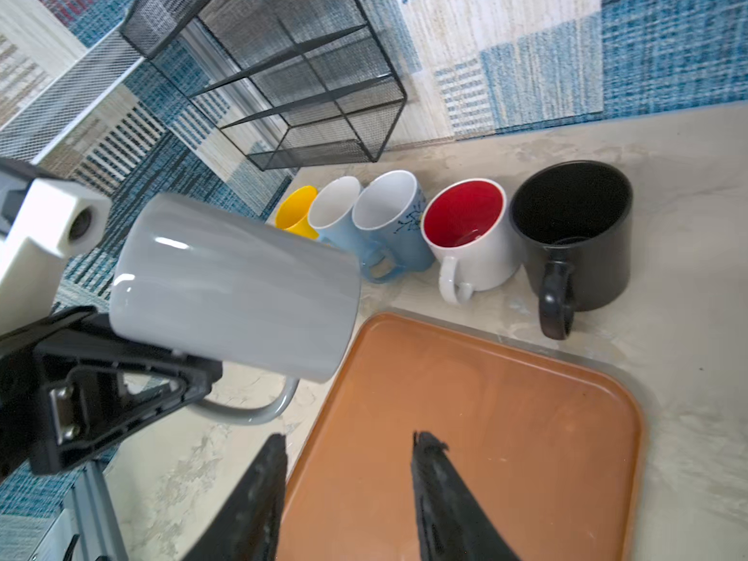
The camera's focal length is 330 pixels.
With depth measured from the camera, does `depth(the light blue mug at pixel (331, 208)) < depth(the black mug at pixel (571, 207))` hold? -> No
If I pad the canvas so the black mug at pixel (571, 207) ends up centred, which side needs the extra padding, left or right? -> Right
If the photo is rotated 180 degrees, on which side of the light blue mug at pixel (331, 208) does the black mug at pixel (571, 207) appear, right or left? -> Left
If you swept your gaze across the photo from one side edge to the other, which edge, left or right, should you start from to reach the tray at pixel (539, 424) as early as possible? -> Right
